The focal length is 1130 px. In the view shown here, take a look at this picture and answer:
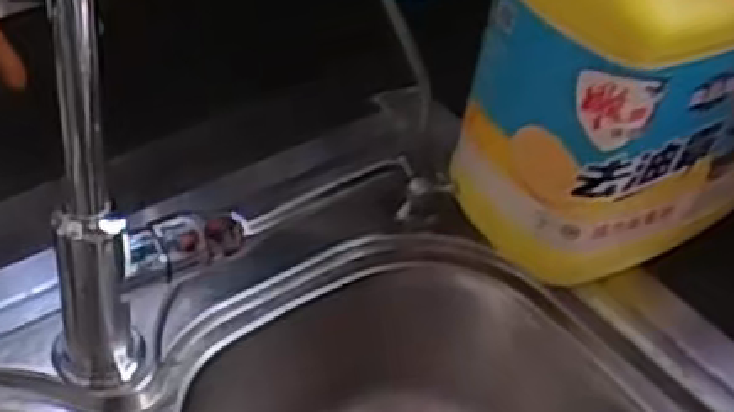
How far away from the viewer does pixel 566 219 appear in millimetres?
698

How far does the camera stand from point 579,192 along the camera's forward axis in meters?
0.685

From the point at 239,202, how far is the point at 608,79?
280 mm

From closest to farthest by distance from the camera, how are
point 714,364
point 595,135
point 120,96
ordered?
point 595,135 < point 714,364 < point 120,96

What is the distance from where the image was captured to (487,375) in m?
0.823

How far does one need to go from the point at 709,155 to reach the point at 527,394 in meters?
0.211

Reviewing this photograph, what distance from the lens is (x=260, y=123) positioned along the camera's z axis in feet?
3.455

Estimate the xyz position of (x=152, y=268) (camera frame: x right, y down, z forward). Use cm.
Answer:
(-12.3, 3.6, 63.9)

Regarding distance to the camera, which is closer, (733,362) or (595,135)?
(595,135)

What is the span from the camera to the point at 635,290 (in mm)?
793

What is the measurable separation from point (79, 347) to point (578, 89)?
32.5cm

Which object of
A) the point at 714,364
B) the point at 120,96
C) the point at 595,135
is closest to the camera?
the point at 595,135

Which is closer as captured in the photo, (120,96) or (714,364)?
(714,364)

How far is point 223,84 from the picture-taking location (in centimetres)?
104.4

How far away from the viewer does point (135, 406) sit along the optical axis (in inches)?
26.89

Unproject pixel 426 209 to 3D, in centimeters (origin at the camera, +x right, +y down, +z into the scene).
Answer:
(4.1, 0.2, 80.8)

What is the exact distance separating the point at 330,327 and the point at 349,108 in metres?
0.248

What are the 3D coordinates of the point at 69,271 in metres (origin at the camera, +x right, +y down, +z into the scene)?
(-0.166, 0.037, 0.618)

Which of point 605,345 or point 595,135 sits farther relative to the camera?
point 605,345

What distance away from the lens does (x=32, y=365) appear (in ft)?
2.202

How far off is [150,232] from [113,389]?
0.348 ft

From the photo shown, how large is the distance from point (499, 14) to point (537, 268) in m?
0.189

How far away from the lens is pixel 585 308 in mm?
772
